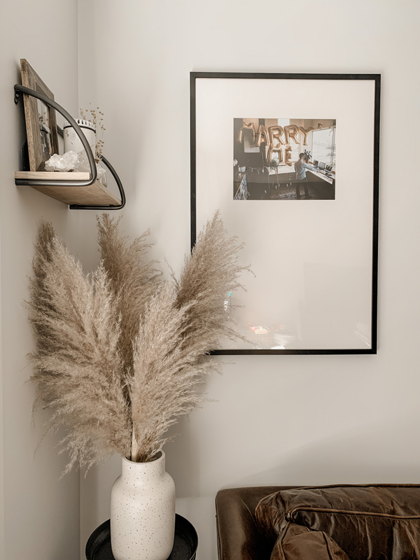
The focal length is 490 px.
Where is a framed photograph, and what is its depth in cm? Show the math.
Location: (293, 203)
Opposite edges: (270, 74), (318, 352)
Span in pixels = √((318 − 270)² + (352 − 74)²) = 282 px
Physical span ≈ 101.9 cm
Distance = focal length × physical span ÷ span in pixels = 490 × 101.9 ÷ 282 = 177.1 cm
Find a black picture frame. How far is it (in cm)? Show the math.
Location: (375, 197)
Opposite edges: (263, 73), (341, 354)
Span in pixels = √((341 − 263)² + (354 − 73)²) = 292 px
Physical span ≈ 104.5 cm
Distance = focal length × physical span ÷ span in pixels = 490 × 104.5 ÷ 292 = 175.4 cm
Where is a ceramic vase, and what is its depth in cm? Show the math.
Location: (75, 139)
Opposite edges: (63, 137), (95, 134)
Span in pixels = √((95 − 63)² + (137 − 134)²) = 32 px
Physical span ≈ 9.2 cm
Distance = focal length × physical span ÷ span in pixels = 490 × 9.2 ÷ 32 = 140.9 cm
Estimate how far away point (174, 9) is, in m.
1.740
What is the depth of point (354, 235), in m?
1.785
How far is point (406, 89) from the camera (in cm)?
178.7
